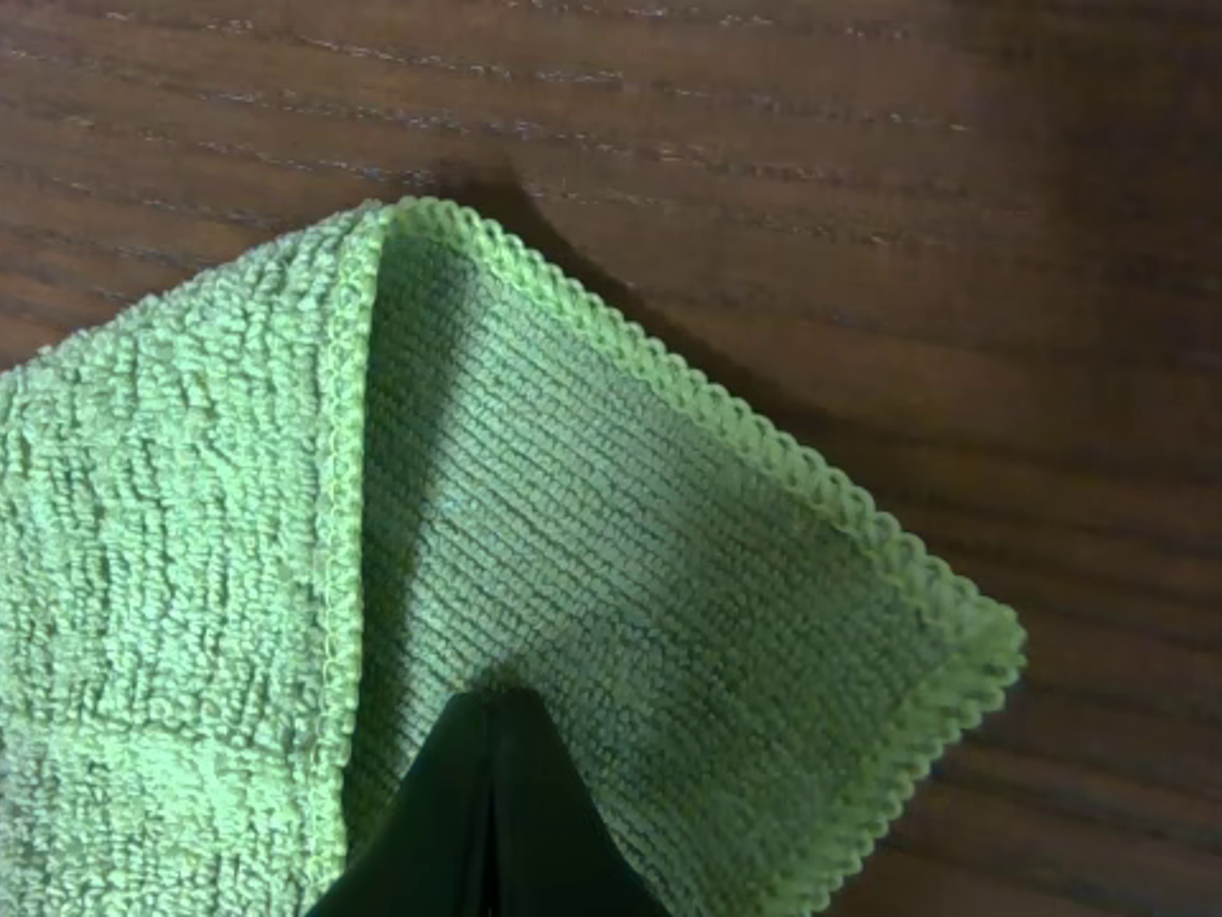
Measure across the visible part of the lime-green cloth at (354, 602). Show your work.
Actual size ≈ 7.7 cm
Endpoints: (354, 840), (356, 211)
Size in the image = sqrt((356 - 354)^2 + (840 - 211)^2) = 629 px
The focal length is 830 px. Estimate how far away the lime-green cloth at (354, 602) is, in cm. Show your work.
Distance from the camera = focal length * actual size / size in the image = 830 * 7.7 / 629 = 10.2 cm
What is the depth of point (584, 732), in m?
0.098
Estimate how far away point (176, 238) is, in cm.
10.7
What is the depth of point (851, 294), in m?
0.094
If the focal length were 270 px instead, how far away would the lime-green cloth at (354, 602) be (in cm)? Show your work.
Distance from the camera = focal length * actual size / size in the image = 270 * 7.7 / 629 = 3.3 cm
